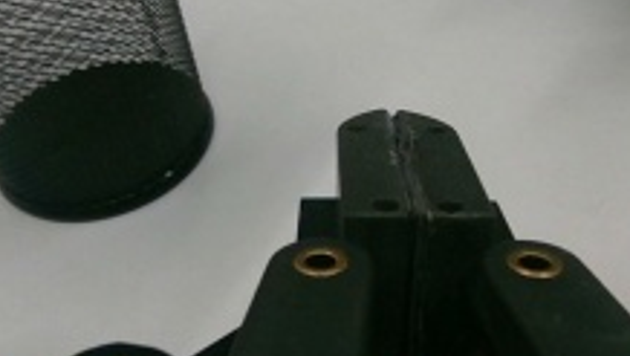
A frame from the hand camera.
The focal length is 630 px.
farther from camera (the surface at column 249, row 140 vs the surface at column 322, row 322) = surface at column 249, row 140
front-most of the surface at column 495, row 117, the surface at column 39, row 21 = surface at column 39, row 21
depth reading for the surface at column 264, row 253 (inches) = 8.1
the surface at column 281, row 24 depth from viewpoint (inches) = 11.6
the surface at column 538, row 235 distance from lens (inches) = 7.9
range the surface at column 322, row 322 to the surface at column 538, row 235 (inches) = 6.0
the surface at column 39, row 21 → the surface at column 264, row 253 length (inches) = 3.7
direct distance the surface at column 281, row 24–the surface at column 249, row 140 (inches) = 3.1
